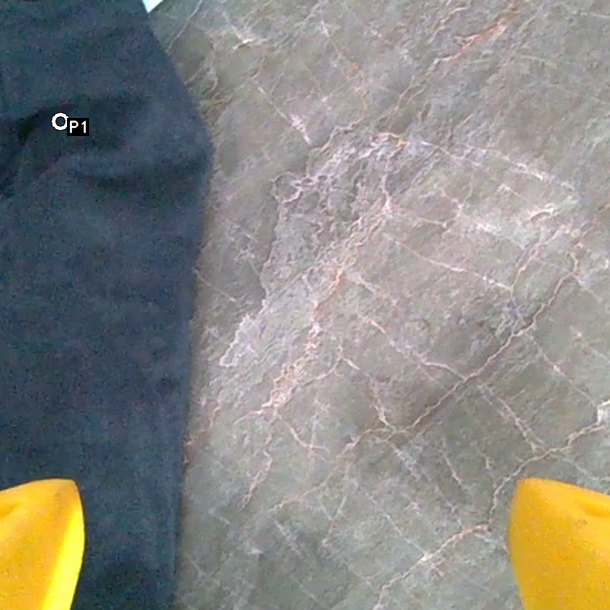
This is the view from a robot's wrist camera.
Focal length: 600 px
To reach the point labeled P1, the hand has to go left.
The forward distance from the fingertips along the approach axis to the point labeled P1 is 13 cm.
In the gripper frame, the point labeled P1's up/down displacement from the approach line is 3 cm up.
